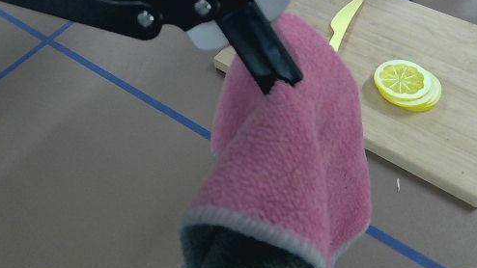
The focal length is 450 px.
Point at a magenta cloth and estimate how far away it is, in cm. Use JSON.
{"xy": [288, 186], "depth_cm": 16.3}
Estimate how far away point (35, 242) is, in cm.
44.9
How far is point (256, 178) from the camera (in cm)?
16.4
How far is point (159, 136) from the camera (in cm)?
52.1
